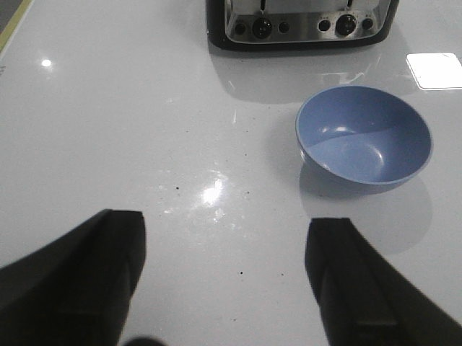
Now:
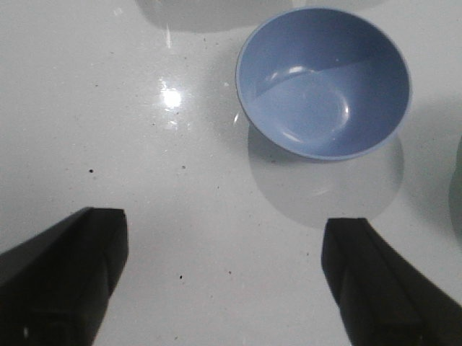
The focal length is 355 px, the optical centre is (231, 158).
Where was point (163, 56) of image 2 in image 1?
[237, 116]
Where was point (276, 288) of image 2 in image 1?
hidden
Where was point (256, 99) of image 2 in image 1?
[308, 149]
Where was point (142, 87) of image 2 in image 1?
[220, 135]
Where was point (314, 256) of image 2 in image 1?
hidden
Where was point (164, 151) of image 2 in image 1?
[233, 180]
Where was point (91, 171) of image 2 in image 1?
[177, 188]
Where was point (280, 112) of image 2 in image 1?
[326, 160]
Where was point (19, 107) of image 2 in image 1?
[129, 141]
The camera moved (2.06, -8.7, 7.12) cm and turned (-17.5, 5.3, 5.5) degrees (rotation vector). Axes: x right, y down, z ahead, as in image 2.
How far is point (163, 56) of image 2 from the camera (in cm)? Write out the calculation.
Same point in image 1: (237, 116)
Lens distortion: small
With the camera's turn undone = (237, 116) rotated by (17.5, -5.3, -5.5) degrees = (193, -1)
Disparity in y = -1 - 56 = -57 px
Pixels from centre = -1 - 158 = -159 px
Depth = (focal length * move down - pixels from centre * move ahead) / disparity = (355 * (-8.7) - (-159) * 7.12) / (-57) = (-3088.5 - (-1132.08)) / (-57) = -1956.42 / (-57) = 34.3 cm
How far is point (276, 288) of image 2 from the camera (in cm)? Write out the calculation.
Same point in image 1: hidden, so can't triangulate
Estimated depth ~ 27.1 cm
